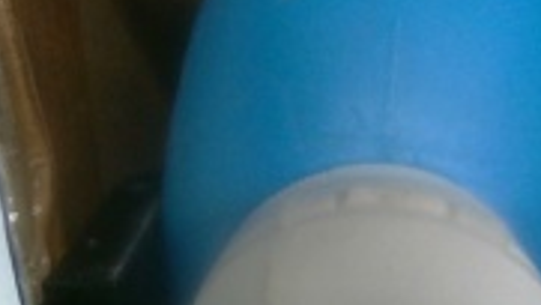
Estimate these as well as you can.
> Tell me the distance from the viewpoint to the blue bottle at pixel (x=384, y=61). (in cm) Number only.
7.4
> Pixel (x=482, y=106) is how far from the blue bottle at pixel (x=384, y=61), in cm? Number only.
1.3
> Find the distance between pixel (x=416, y=228) and the camera. (in cm) Number only.
6.3
> Report the depth value at pixel (x=222, y=109). (in cm) Number only.
7.9
> Pixel (x=381, y=136) to pixel (x=273, y=40), how far, in cm? Number only.
1.7
